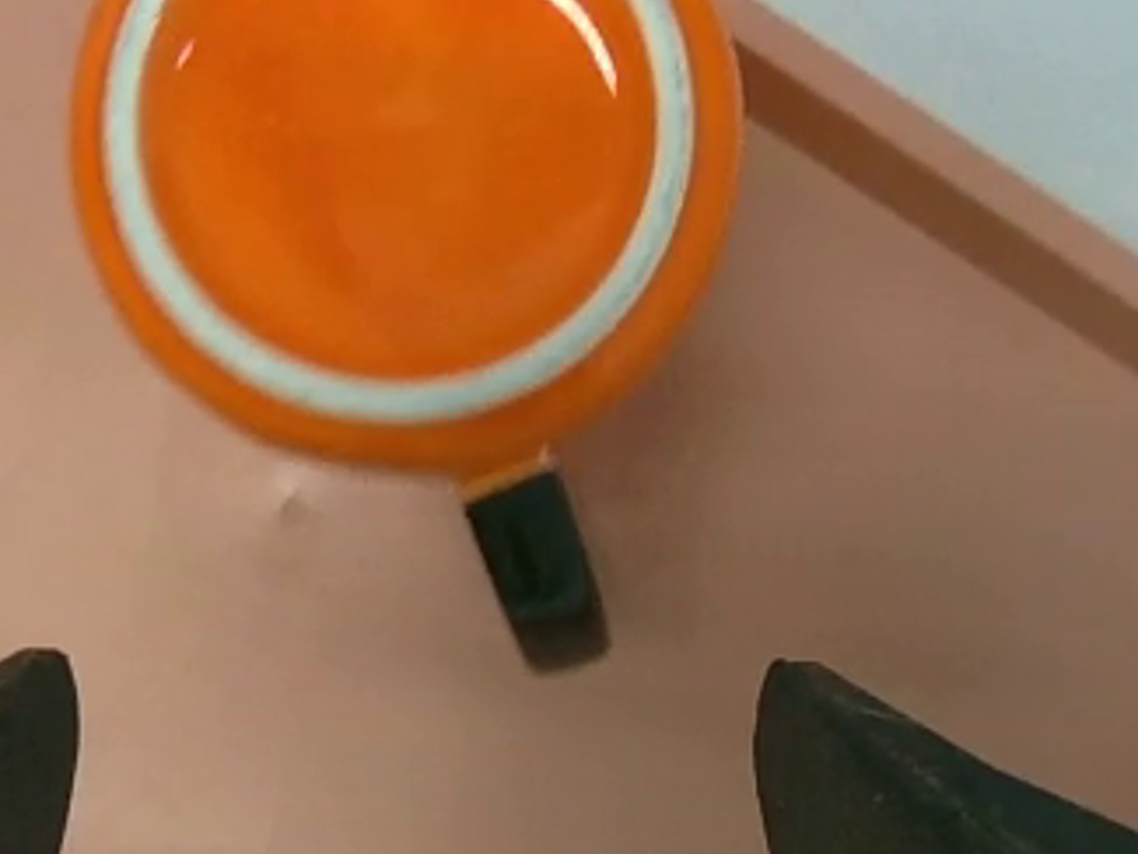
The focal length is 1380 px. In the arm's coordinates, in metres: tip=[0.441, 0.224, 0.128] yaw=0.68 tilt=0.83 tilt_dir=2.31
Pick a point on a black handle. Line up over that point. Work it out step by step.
Black handle: at (523, 519)
Where the gripper would land: (462, 591)
Offset right in the image: about 0.012 m
Offset up in the image: about 0.016 m
Image right, in the arm's axes = (cos(yaw), sin(yaw)) = (cos(0.68), sin(0.68)) = (0.778, 0.629)
Image up, in the arm's axes = (-sin(yaw), cos(yaw)) = (-0.629, 0.778)
Move = offset right * image right + offset up * image up = 0.012 * (0.778, 0.629) + 0.016 * (-0.629, 0.778) = (-0.001, 0.020) m
Target = tip + move = (0.441, 0.224) + (-0.001, 0.020) = (0.440, 0.244) m
Distance to move = sqrt((-0.001)^2 + 0.020^2) = 0.02002 m
Already lined up (within 0.02 m)? 0.02002 >= 0.02, so no
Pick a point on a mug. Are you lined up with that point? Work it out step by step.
Mug: at (414, 106)
Where the gripper would land: (462, 591)
Offset right in the image: about -0.001 m
Offset up in the image: about 0.067 m
Image right, in the arm's axes = (cos(yaw), sin(yaw)) = (cos(0.68), sin(0.68)) = (0.778, 0.629)
Image up, in the arm's axes = (-sin(yaw), cos(yaw)) = (-0.629, 0.778)
Move = offset right * image right + offset up * image up = -0.001 * (0.778, 0.629) + 0.067 * (-0.629, 0.778) = (-0.043, 0.051) m
Target = tip + move = (0.441, 0.224) + (-0.043, 0.051) = (0.398, 0.275) m
Distance to move = sqrt((-0.043)^2 + 0.051^2) = 0.067 m
Lined up (within 0.02 m)? 0.067 >= 0.02, so no
